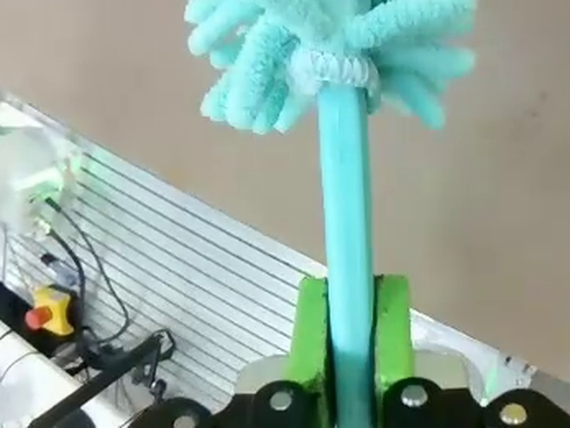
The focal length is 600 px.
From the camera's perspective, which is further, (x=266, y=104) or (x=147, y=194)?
(x=147, y=194)

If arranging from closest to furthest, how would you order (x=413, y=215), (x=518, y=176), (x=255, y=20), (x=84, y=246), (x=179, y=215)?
(x=255, y=20) → (x=518, y=176) → (x=413, y=215) → (x=179, y=215) → (x=84, y=246)

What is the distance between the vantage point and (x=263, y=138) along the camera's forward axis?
2.272ft

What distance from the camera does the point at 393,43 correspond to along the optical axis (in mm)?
115

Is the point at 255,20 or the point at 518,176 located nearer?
the point at 255,20

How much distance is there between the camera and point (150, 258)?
1.020 m

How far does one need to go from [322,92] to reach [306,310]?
48mm

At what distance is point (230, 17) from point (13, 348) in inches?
46.28

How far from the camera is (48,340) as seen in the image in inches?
45.49

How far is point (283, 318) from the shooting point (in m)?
0.935

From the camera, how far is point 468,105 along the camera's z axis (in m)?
0.579

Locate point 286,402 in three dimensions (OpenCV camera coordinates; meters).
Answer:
(0.000, 0.033, 0.102)

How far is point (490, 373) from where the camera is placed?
79.9 cm

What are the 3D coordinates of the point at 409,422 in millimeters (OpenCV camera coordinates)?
(21, 36, 96)

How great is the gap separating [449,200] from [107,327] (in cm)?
75.7

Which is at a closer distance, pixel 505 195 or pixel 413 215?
pixel 505 195

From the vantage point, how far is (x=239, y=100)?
0.405ft

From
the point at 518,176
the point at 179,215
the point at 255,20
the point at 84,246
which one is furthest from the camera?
the point at 84,246

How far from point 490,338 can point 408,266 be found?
0.128m

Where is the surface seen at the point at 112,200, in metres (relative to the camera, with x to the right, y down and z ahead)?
(-0.305, -0.019, 1.025)

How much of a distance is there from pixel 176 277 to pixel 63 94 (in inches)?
14.38

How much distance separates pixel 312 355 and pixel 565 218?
0.531 metres

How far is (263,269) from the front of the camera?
0.923 metres
